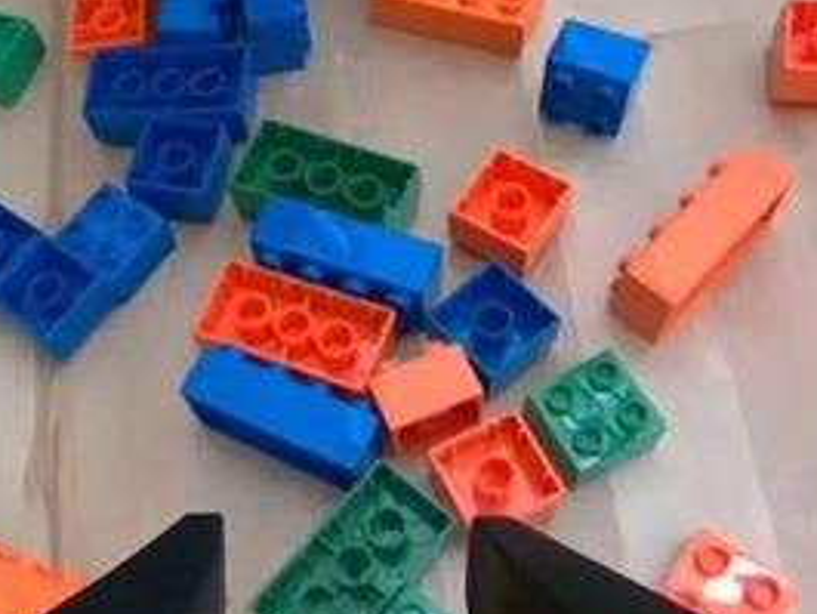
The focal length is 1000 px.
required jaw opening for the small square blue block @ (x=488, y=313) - 35 mm
